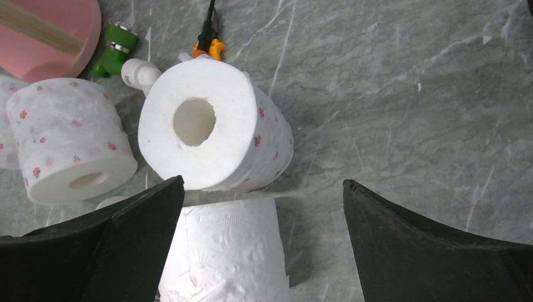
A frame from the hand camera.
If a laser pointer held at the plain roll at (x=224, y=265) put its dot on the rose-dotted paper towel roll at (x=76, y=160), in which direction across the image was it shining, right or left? Left.
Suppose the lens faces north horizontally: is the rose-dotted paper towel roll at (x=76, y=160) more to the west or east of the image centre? West.
